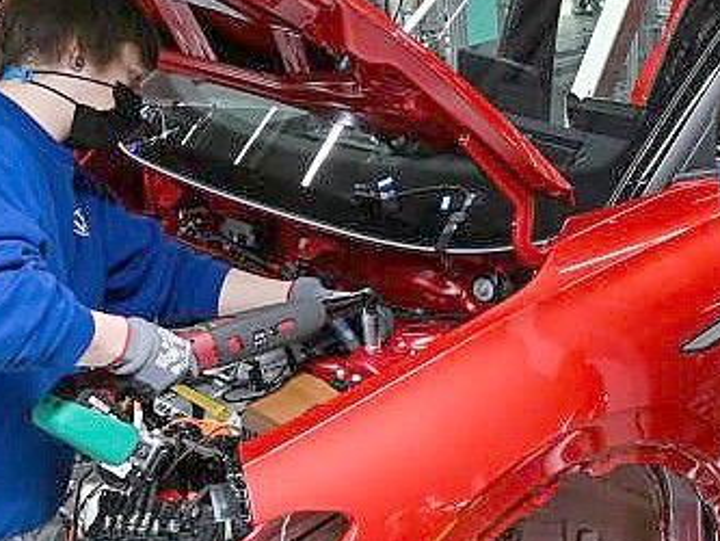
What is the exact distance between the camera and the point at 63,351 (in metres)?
1.79

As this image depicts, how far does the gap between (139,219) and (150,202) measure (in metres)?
0.51

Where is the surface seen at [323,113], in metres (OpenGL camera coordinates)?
(-0.07, 0.32, -2.45)

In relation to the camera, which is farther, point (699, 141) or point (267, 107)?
point (267, 107)

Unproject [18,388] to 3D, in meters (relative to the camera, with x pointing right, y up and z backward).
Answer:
(-0.59, -0.20, -2.10)

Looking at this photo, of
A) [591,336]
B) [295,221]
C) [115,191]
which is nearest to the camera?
[591,336]

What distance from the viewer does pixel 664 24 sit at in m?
2.51

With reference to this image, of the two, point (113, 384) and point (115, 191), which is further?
point (115, 191)

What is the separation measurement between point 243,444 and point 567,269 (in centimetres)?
62

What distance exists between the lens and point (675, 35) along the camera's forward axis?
95.0 inches

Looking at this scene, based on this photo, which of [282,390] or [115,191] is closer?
[282,390]

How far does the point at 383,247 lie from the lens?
2.34 meters

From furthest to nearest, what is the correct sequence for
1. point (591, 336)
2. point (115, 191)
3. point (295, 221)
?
point (115, 191) → point (295, 221) → point (591, 336)

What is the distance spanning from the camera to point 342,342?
2.22 metres

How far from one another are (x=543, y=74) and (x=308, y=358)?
885 mm

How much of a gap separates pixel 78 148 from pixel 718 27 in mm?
1227

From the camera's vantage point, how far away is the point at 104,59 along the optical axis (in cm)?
208

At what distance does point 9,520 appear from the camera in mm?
2151

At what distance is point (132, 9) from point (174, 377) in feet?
2.11

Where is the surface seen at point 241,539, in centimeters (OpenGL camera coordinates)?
(-17, -39, -173)

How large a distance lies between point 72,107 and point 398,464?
0.84 meters

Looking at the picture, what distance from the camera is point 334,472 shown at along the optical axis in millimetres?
1758

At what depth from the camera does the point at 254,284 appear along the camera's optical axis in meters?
2.37
